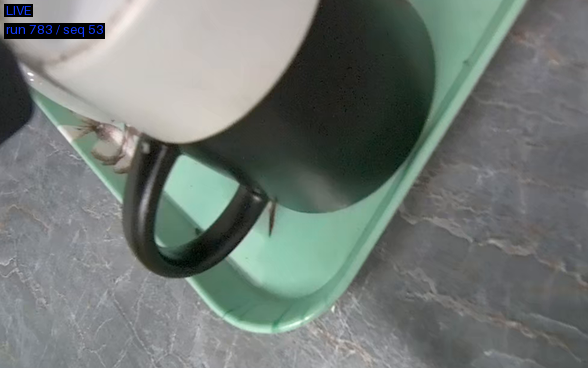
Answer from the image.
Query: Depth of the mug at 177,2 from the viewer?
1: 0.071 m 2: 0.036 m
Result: 1
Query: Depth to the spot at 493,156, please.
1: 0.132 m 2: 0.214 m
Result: 1
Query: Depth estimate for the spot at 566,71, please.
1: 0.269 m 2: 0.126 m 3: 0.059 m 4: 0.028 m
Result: 2
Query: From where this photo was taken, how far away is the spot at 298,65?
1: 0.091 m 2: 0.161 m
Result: 1
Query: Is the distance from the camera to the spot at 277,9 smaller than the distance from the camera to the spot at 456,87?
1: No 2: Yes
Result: 2
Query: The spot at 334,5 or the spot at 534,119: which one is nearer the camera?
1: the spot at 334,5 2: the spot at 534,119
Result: 1
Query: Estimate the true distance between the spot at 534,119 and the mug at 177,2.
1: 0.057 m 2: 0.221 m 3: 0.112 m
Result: 3
